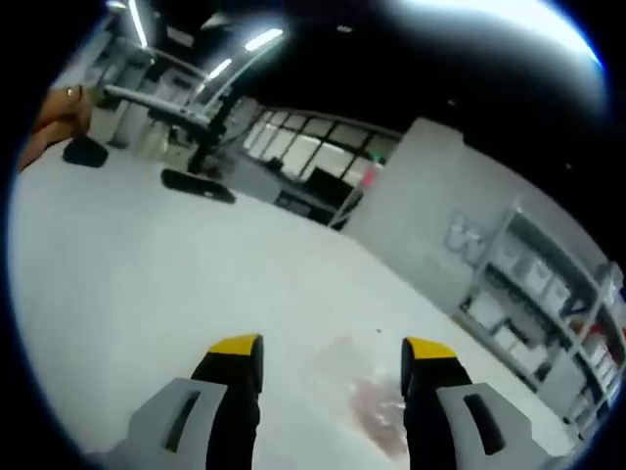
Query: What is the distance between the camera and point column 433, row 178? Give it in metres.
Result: approximately 2.283 m
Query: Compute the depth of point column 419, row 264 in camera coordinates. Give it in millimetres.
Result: approximately 2269 mm
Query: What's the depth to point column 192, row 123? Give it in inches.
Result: approximately 12.0 in
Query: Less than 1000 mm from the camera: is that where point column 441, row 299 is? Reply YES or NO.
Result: NO
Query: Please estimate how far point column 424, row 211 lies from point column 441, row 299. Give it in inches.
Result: approximately 41.6 in
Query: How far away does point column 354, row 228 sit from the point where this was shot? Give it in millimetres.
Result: approximately 2708 mm
